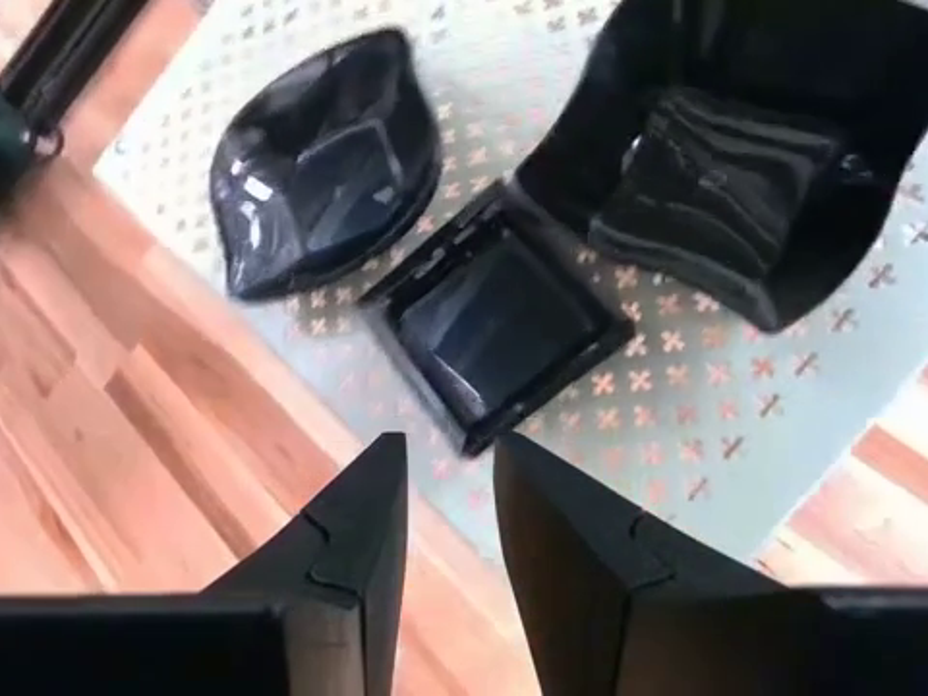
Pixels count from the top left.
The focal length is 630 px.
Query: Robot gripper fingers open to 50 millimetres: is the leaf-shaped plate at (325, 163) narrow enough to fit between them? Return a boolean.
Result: false
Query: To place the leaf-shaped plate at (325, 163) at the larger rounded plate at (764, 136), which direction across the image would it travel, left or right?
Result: right
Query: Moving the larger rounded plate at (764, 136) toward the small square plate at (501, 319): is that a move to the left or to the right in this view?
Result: left
